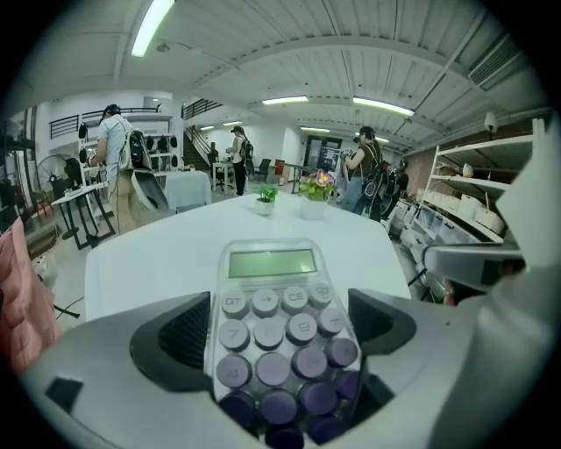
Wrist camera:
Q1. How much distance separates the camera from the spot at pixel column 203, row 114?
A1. 13.7 feet

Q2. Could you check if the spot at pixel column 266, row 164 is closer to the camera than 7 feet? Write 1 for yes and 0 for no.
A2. 0

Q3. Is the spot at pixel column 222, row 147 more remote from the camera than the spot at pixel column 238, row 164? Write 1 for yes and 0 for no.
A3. 1

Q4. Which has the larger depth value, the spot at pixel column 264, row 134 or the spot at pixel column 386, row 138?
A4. The spot at pixel column 264, row 134

